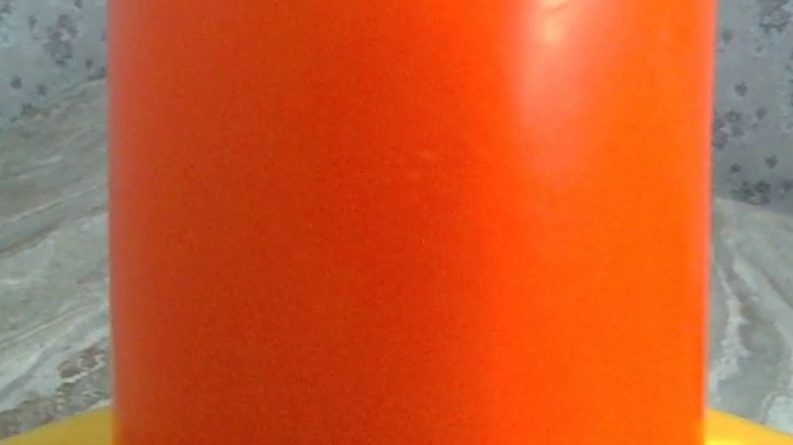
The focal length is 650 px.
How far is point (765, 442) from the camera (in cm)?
6.8
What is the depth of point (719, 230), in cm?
56.2
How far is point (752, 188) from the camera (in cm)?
66.8
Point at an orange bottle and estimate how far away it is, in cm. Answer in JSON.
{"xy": [412, 4], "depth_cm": 4.4}
